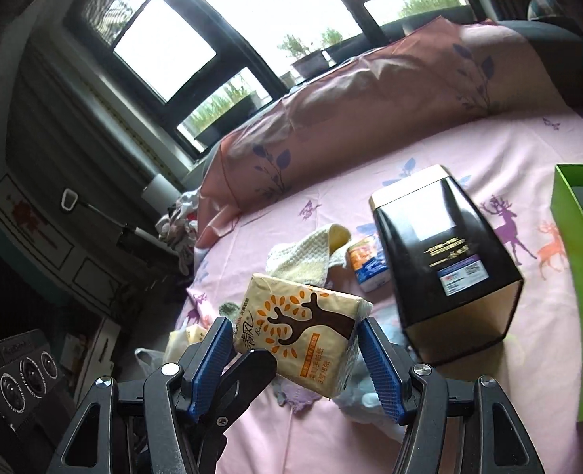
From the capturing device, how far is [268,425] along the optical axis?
0.239 m

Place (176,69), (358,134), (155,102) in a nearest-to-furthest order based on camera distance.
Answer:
1. (358,134)
2. (176,69)
3. (155,102)

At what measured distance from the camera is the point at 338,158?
0.557 meters

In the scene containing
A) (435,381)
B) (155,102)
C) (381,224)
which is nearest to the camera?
(435,381)

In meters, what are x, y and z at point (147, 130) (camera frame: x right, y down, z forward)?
(-0.822, -0.633, 1.139)

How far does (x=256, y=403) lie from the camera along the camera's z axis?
0.276m

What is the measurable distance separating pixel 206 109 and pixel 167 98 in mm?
258

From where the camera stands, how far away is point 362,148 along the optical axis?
0.524 meters

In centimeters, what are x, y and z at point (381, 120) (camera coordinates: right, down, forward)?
(20.0, -26.7, 48.1)

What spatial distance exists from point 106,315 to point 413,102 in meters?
2.490

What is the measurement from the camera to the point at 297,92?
56.2 cm

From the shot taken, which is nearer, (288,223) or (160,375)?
(160,375)

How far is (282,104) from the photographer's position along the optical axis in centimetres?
58.2

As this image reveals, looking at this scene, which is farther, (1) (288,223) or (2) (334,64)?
(2) (334,64)

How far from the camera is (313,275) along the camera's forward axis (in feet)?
1.017

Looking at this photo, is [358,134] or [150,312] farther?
[150,312]

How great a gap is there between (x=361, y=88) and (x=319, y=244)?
39.5 cm

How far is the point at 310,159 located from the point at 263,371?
1.830 feet

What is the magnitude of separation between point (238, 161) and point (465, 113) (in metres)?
0.603

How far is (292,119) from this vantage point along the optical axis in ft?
1.855

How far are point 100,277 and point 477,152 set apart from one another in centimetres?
266.2

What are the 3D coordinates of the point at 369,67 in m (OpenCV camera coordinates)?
(0.181, -0.406, 0.458)

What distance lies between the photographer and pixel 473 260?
12.3cm
